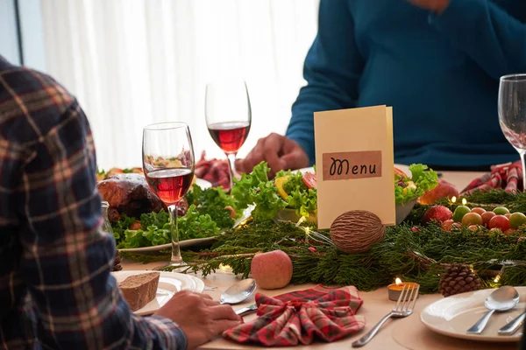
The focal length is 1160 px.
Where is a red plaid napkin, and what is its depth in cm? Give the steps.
Position in the image: (302, 318)
Endpoints: (223, 333), (361, 304)
Span in pixels = √((361 − 223)² + (333 − 304)²) = 141 px
True span ≈ 17.8 cm
Distance from the camera = focal length × true span / span in pixels = 1160 × 17.8 / 141 = 146.4 cm
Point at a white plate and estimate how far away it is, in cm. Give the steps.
Position in the image: (398, 166)
Endpoints: (299, 170), (408, 169)
Span in pixels = √((408 − 299)² + (170 − 169)²) = 109 px
True span ≈ 19.9 cm
Distance from the camera = focal length × true span / span in pixels = 1160 × 19.9 / 109 = 211.8 cm
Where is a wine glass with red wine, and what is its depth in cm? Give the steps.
Position in the image: (168, 172)
Endpoints: (167, 123), (175, 267)
Span in pixels = √((175 − 167)² + (267 − 123)²) = 144 px
True span ≈ 21.2 cm
Distance from the camera = focal length × true span / span in pixels = 1160 × 21.2 / 144 = 170.8 cm
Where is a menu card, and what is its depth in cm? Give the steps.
Position in the image: (354, 163)
Endpoints: (354, 209), (355, 108)
Span in pixels = √((355 − 354)² + (209 − 108)²) = 101 px
True span ≈ 14.9 cm
Distance from the camera = focal length × true span / span in pixels = 1160 × 14.9 / 101 = 171.1 cm
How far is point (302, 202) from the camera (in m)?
1.868
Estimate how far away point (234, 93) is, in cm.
211.4
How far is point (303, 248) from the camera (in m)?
1.713
